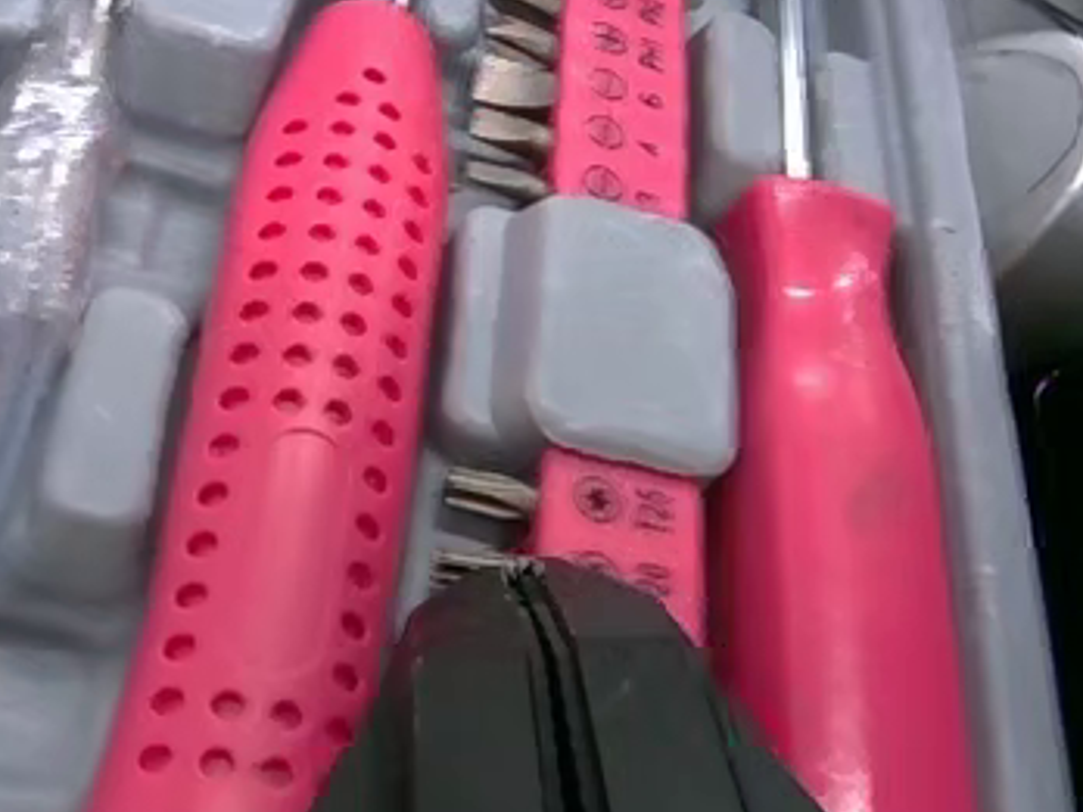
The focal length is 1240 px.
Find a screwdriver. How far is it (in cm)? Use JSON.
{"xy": [294, 468], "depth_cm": 10.1}
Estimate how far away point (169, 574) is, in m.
0.10
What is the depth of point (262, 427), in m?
0.10
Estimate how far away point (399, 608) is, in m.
0.11
